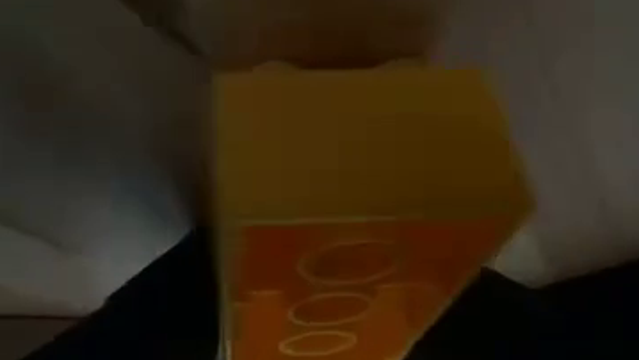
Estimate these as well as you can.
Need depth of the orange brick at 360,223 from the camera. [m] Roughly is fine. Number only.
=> 0.06
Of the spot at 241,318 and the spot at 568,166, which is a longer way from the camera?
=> spot at 568,166
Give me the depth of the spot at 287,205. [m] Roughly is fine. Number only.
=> 0.06
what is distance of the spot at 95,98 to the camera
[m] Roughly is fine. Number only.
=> 0.07
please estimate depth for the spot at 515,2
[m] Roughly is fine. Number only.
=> 0.07
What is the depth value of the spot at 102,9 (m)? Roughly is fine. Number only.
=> 0.06
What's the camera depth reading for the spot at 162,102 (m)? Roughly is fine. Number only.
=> 0.07
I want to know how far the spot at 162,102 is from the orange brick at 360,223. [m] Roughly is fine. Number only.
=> 0.03
